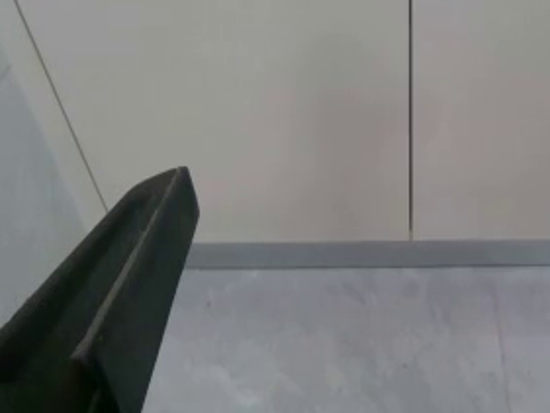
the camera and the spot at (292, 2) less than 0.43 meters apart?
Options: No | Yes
No
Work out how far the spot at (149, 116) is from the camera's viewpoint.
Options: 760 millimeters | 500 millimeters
760 millimeters
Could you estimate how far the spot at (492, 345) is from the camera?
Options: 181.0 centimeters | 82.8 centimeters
82.8 centimeters
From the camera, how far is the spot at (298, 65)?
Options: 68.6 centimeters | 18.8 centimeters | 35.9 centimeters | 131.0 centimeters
68.6 centimeters
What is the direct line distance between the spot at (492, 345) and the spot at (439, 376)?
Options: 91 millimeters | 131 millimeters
91 millimeters
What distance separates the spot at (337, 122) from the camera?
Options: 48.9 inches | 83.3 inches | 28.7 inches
28.7 inches
